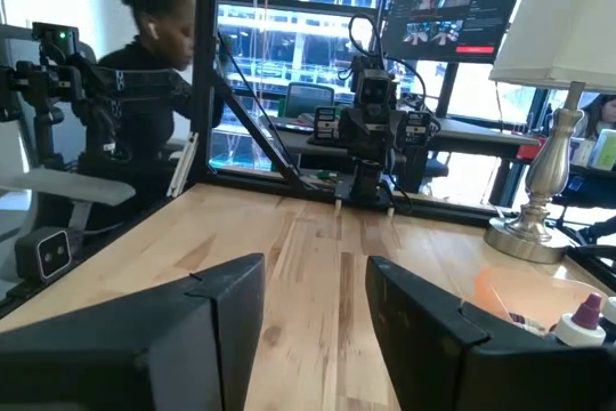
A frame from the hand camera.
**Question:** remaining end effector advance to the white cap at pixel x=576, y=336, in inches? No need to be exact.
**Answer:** About 5 inches.

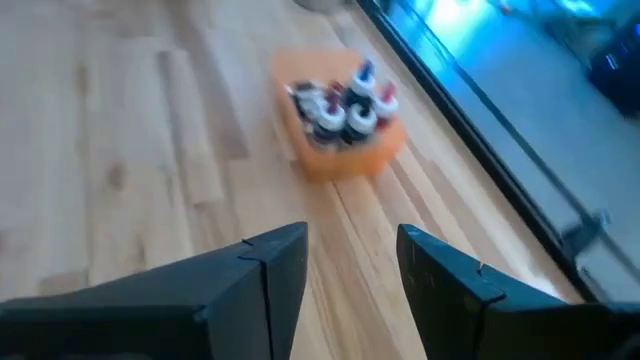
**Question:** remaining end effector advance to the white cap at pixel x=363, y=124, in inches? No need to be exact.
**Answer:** About 10 inches.

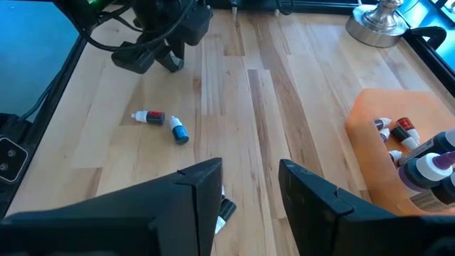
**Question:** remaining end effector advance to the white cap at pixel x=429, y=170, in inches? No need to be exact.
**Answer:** About 5 inches.

